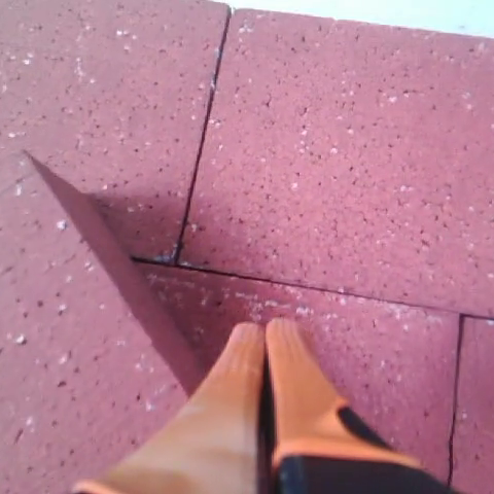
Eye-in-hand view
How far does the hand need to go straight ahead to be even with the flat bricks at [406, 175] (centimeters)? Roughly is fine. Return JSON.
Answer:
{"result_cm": 10}
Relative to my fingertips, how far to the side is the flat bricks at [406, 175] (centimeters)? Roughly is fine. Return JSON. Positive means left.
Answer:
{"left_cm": -6}
